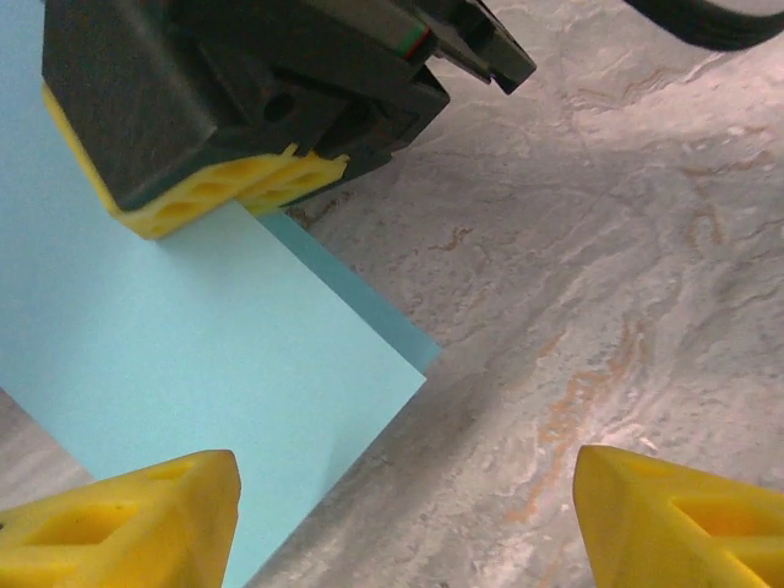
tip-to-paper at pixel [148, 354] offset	left: 70 mm, up: 0 mm, forward: 41 mm
